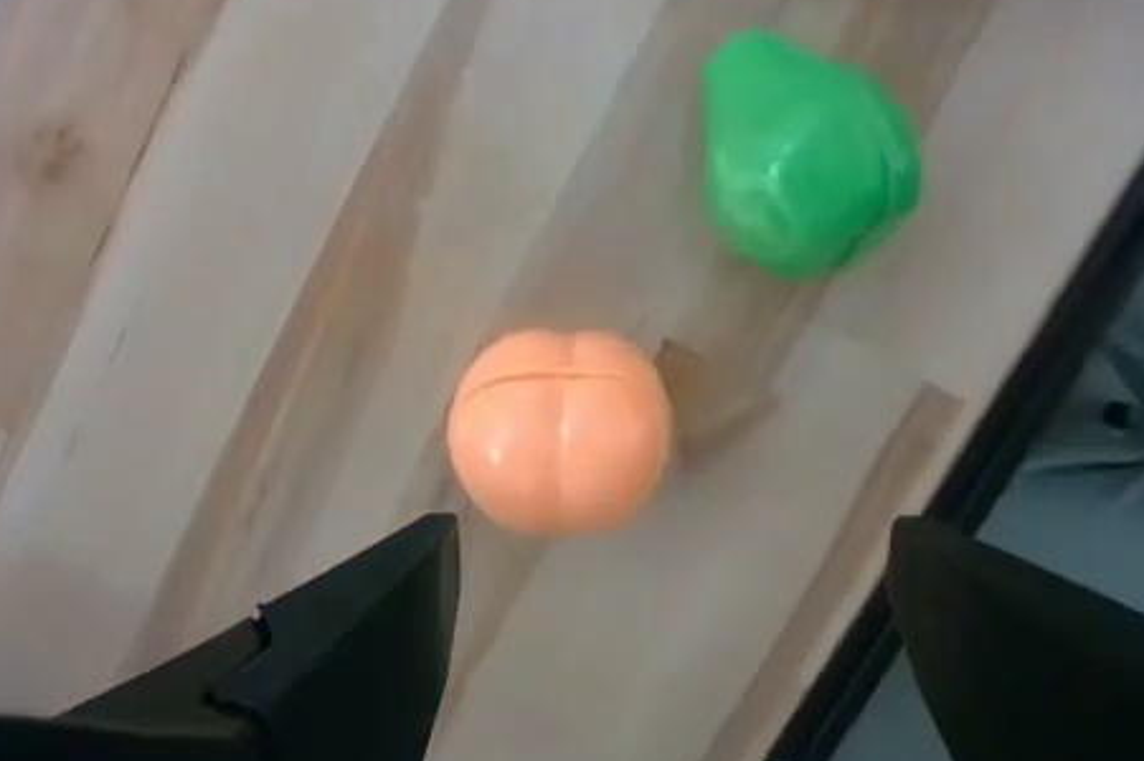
Q: is the peach-coloured round fruit thinner than 2.5 cm across
Yes or no?
A: No
Q: What's the distance from my viewpoint to the peach-coloured round fruit in centimeters? Leave out the unit.
A: 19.1
